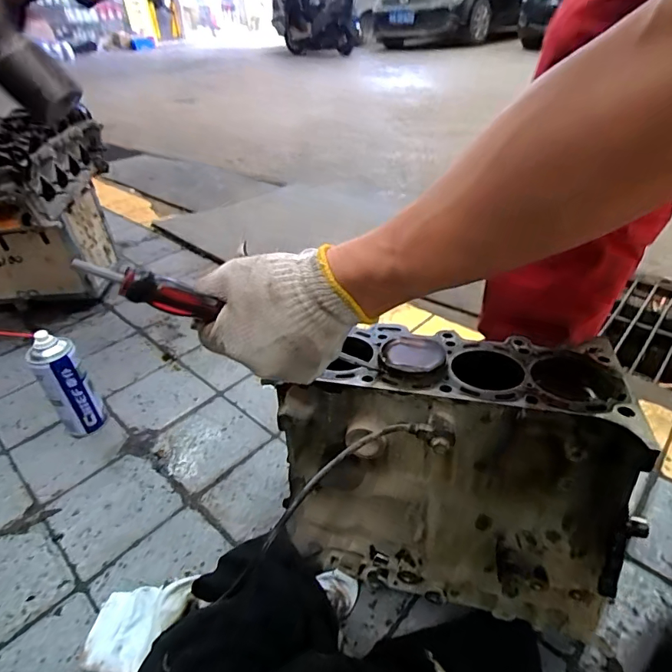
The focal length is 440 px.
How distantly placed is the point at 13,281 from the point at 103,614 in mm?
859

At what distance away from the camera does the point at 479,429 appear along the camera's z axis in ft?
1.377

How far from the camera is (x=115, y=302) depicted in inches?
43.69

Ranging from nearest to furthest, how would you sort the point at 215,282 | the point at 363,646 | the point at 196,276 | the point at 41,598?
the point at 215,282, the point at 363,646, the point at 41,598, the point at 196,276

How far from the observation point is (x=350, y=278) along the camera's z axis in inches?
11.77

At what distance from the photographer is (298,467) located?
500 mm

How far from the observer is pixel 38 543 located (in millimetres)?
583

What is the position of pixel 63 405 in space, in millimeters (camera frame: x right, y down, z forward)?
(-421, 107, 683)

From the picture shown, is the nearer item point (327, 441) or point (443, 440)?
point (443, 440)

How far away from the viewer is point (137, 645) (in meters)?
0.472

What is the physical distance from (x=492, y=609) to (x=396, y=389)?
0.840ft

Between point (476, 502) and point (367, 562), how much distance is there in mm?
139

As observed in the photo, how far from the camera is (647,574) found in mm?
515

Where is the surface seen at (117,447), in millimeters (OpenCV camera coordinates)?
(-351, 179, 711)

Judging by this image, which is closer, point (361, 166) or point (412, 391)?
point (412, 391)

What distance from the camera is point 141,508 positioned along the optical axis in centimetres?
61.6

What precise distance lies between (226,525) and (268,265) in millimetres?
414

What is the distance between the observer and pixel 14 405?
80.0cm

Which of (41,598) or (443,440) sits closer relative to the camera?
(443,440)

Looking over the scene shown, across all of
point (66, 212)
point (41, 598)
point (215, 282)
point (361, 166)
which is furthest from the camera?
point (361, 166)

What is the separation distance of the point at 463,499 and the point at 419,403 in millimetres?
120

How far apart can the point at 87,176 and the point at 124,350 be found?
44.6cm

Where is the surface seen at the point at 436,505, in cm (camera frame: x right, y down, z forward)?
(10.5, 17.7, 46.3)
